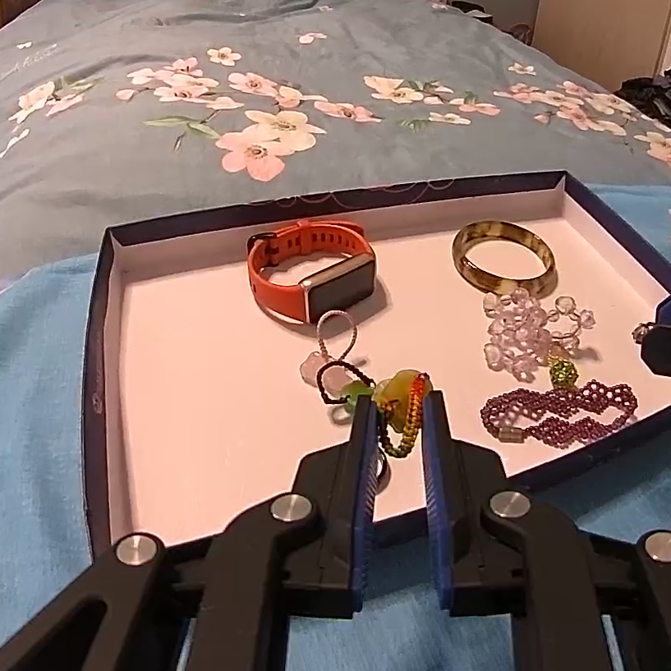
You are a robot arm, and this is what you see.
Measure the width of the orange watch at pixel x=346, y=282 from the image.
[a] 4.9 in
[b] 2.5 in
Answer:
[b] 2.5 in
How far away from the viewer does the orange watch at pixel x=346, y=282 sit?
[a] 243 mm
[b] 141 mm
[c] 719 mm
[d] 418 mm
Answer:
[a] 243 mm
